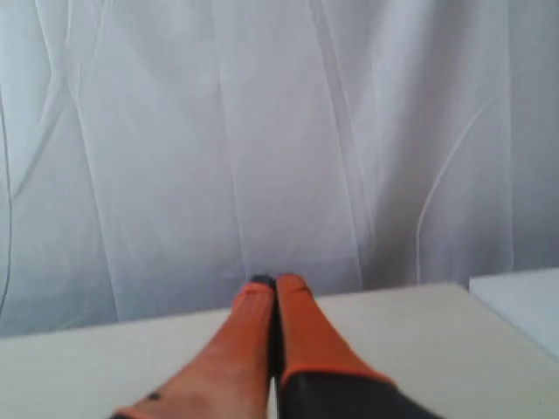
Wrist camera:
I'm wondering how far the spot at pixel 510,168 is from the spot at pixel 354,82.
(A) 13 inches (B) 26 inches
A
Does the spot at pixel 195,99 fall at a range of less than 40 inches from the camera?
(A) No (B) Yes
B
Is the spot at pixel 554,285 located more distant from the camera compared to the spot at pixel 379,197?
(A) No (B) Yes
A
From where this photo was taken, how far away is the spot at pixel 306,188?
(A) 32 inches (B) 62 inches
A
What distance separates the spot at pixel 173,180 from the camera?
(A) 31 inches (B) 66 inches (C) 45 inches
A
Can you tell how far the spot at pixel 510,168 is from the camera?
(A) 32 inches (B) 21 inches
A
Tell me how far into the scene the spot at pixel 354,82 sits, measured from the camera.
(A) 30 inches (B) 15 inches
A
